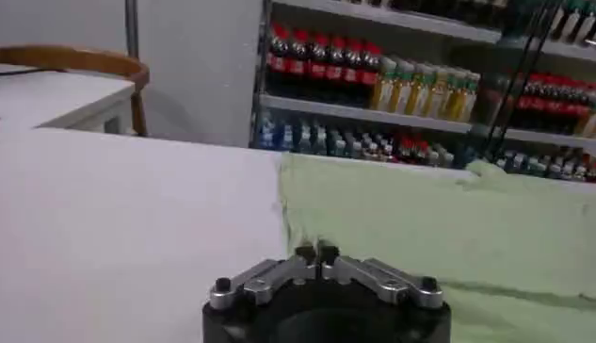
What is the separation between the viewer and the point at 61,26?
4.980 ft

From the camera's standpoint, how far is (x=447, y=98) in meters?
1.273

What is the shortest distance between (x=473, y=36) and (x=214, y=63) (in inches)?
47.14

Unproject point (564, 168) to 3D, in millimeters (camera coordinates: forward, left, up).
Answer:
(1479, -1277, 16)

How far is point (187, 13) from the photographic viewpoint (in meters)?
1.533

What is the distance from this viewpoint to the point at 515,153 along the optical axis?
1.486 metres

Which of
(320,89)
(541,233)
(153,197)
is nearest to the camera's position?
(153,197)

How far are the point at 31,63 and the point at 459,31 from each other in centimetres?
164.7

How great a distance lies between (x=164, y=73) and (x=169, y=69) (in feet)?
0.122

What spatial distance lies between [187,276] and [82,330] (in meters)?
0.070

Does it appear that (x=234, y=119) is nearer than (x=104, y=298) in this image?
No

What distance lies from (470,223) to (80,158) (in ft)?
1.589

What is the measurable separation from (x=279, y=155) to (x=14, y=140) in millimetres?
345

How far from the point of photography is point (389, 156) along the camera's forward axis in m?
1.315

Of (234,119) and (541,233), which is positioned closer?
(541,233)

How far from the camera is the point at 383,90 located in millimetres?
1223

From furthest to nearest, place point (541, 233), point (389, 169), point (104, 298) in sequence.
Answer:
point (389, 169), point (541, 233), point (104, 298)

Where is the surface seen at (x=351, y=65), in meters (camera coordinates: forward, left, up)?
(1.180, -0.203, 0.401)

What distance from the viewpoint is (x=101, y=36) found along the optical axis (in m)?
1.547

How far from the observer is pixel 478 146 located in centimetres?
128.1

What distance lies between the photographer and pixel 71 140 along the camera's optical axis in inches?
16.46

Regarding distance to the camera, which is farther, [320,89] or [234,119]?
[234,119]

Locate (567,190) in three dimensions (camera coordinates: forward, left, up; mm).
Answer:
(538, -470, -34)
